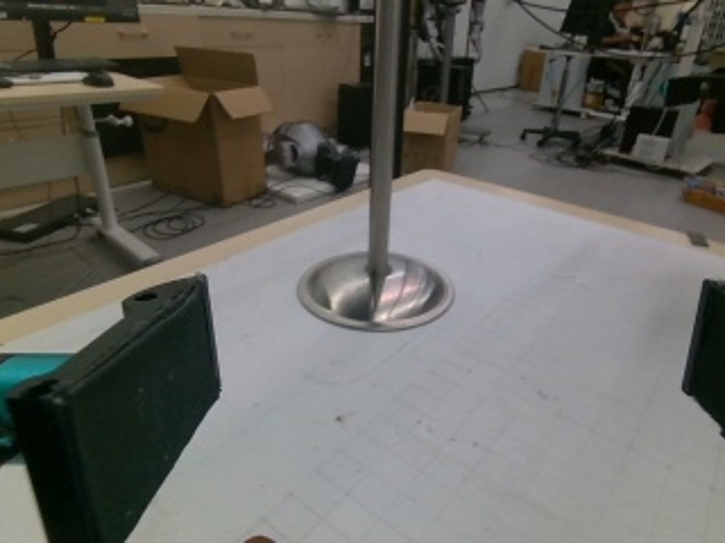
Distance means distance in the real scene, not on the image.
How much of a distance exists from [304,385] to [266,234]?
27.9cm

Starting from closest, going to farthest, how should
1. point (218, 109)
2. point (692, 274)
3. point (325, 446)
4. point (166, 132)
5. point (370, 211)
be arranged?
point (325, 446)
point (370, 211)
point (692, 274)
point (218, 109)
point (166, 132)

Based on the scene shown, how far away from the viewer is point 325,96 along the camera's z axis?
3.257 metres

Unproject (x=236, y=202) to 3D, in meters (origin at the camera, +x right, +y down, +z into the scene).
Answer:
(-0.594, -0.330, 2.400)

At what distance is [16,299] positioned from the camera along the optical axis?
1.625 meters

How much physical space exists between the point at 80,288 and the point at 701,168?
3.410 m

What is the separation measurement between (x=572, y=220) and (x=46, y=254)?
1.909 m

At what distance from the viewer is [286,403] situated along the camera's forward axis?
33.4 centimetres

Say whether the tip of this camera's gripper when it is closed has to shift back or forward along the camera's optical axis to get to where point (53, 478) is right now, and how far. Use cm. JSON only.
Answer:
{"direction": "back", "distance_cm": 5.6}

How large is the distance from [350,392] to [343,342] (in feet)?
0.195

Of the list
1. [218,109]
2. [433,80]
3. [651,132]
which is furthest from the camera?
[433,80]

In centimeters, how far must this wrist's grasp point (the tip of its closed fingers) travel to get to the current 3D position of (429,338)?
29.9

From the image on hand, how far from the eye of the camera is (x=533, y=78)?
4584 millimetres

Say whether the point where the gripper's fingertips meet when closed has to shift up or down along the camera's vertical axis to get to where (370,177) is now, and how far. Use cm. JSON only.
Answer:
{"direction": "up", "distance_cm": 8.8}

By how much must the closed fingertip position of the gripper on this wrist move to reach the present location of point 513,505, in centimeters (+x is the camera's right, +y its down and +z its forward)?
(6.5, 12.2, 15.2)

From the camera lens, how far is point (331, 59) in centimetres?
320.0

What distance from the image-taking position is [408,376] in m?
0.361

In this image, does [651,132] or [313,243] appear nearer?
[313,243]

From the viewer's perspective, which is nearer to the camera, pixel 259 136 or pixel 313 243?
pixel 313 243

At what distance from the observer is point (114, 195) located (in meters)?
2.472

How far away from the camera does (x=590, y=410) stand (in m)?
0.329

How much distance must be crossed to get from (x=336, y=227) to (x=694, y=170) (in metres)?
3.162

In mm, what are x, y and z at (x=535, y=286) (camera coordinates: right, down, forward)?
(177, 15, 488)

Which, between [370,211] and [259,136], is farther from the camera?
[259,136]

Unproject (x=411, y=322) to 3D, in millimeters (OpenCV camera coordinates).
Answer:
(42, 44, 420)

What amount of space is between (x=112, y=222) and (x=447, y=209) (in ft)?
5.397

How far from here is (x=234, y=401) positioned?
33.7 cm
